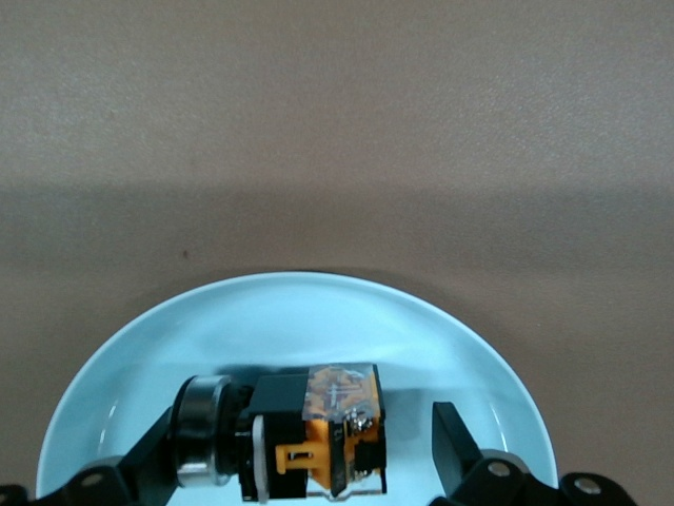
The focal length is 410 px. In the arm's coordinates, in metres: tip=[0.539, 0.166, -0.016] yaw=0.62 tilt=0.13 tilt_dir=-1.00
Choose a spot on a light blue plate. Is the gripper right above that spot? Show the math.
Light blue plate: pixel (239, 326)
Spot straight below the gripper: (314, 412)
Gap right in the picture ≈ -0.025 m
Gap up in the picture ≈ 0.041 m
Picture right, in the arm's axes = (cos(yaw), sin(yaw)) = (cos(0.62), sin(0.62)) = (0.814, 0.581)
Picture up, in the arm's axes = (-sin(yaw), cos(yaw)) = (-0.581, 0.814)
Move = gap right × picture right + gap up × picture up = -0.025 × (0.814, 0.581) + 0.041 × (-0.581, 0.814) = (-0.044, 0.019) m
Goal = tip + move = (0.539, 0.166) + (-0.044, 0.019) = (0.495, 0.185) m
Length of the move = √((-0.044)² + 0.019²) = 0.048 m
Lined up (within 0.02 m)? 0.048 ≥ 0.02, so no
